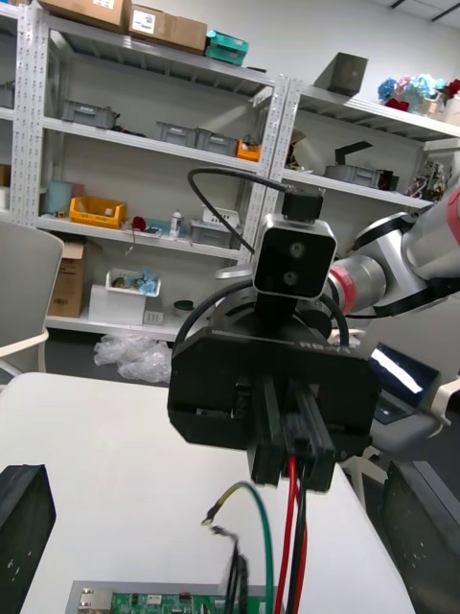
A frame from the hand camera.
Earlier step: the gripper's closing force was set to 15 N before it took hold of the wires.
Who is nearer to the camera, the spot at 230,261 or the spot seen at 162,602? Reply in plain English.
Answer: Measured from the camera, the closer of the spot at 230,261 and the spot seen at 162,602 is the spot seen at 162,602.
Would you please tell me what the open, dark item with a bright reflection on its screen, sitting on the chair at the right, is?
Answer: A laptop
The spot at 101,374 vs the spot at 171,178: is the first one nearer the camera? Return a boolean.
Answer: true
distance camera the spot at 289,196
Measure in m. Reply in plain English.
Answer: Judging by eye, the spot at 289,196 is 0.22 m from the camera.
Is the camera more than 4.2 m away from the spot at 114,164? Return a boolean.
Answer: false
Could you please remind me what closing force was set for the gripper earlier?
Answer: 15 N
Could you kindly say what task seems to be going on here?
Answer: A robot arm's gripper seems to be handling wires near a circuit board.
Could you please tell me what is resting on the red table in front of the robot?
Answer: The table is actually white, and a green circuit board is at its near edge.
